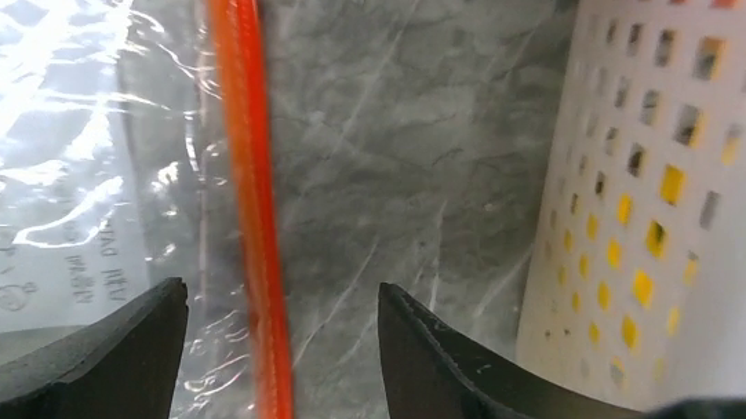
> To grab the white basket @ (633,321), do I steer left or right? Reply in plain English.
My answer: right.
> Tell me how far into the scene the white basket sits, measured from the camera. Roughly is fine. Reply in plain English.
Approximately 102 millimeters.
